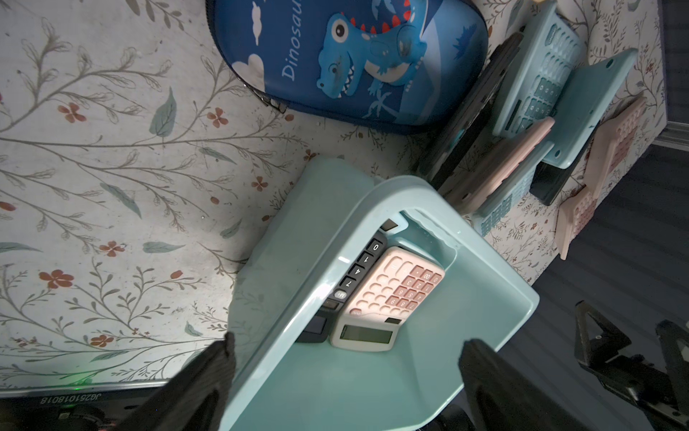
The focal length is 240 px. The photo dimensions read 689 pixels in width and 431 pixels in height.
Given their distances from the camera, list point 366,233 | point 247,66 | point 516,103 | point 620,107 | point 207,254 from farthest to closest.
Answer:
point 620,107
point 516,103
point 207,254
point 247,66
point 366,233

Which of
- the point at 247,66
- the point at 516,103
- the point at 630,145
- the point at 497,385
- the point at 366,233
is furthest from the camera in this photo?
the point at 630,145

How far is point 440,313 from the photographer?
33.9cm

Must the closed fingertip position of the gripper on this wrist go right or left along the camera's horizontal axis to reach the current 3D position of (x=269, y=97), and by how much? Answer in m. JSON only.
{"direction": "left", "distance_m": 0.057}

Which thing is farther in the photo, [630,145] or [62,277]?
[630,145]

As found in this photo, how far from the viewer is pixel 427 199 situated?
12.2 centimetres

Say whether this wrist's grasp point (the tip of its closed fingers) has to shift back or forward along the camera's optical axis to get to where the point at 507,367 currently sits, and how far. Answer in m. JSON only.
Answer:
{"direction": "back", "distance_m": 0.019}

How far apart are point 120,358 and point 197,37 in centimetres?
30.6

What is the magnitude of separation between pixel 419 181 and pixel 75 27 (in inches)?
8.66

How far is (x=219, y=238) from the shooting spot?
242 mm

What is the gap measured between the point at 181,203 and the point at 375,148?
19.4 centimetres

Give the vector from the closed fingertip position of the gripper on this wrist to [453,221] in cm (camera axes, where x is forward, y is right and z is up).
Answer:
(4.4, 6.3, 4.7)

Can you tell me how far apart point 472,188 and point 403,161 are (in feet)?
0.265

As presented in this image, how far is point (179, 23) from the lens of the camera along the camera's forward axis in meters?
0.162

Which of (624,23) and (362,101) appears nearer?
(362,101)

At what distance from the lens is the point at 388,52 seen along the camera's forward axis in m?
0.184

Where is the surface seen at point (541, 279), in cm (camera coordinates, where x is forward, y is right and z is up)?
(69.6, 57.1, -17.5)

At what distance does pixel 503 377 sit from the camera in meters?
0.072

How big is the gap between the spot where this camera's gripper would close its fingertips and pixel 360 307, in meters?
0.214

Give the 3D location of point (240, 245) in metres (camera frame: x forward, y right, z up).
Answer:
(0.254, -0.108, -0.030)

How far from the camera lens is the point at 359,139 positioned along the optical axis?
0.830 feet

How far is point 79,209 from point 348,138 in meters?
0.228

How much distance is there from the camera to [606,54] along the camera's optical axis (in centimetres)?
34.8

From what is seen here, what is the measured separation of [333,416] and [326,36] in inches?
11.58

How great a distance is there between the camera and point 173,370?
0.962 feet

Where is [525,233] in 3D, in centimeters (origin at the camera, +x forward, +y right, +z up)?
(49.6, 37.3, -3.5)
